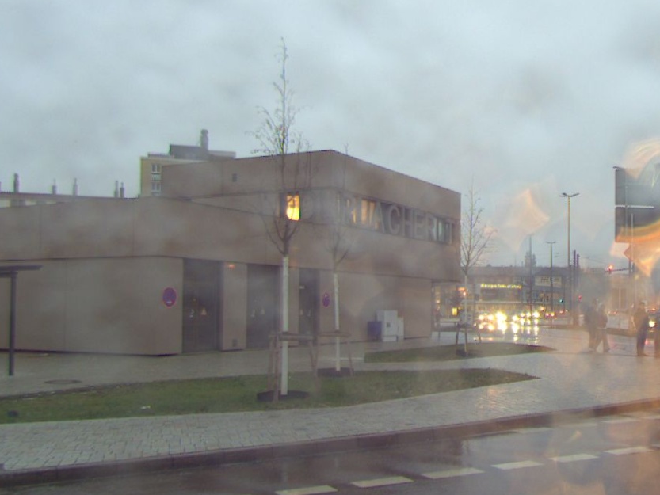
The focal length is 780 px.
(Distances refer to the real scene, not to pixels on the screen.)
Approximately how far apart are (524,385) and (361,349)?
483 inches

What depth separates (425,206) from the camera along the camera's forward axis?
129 ft

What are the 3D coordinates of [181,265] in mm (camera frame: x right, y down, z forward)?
(-4349, 540, 24337)

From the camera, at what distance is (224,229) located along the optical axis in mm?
26514

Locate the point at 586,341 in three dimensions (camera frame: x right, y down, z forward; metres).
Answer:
(9.30, 3.27, 27.23)

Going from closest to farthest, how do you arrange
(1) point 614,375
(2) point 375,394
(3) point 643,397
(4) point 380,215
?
1. (3) point 643,397
2. (2) point 375,394
3. (1) point 614,375
4. (4) point 380,215

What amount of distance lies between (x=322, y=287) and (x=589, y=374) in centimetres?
1642

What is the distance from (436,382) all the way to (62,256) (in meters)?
15.7

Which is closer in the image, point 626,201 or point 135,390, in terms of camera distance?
point 135,390

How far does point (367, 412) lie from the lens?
10.2 metres

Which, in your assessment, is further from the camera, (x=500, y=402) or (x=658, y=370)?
(x=658, y=370)

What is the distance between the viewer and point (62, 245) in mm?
26018

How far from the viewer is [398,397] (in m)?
11.6

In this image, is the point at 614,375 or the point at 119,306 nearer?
the point at 614,375

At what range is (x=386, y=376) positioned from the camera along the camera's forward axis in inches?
666

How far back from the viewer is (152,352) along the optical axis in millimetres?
23927

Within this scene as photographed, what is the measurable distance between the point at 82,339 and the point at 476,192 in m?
13.2

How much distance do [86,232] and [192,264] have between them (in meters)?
3.23

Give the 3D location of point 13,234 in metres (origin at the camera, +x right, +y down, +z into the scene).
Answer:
(-10.14, -0.35, 27.32)

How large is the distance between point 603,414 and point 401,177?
90.6 feet

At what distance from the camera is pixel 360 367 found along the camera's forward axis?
65.1 ft

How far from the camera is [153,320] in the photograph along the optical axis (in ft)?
78.3

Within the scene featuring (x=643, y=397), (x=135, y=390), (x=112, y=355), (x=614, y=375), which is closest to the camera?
(x=643, y=397)
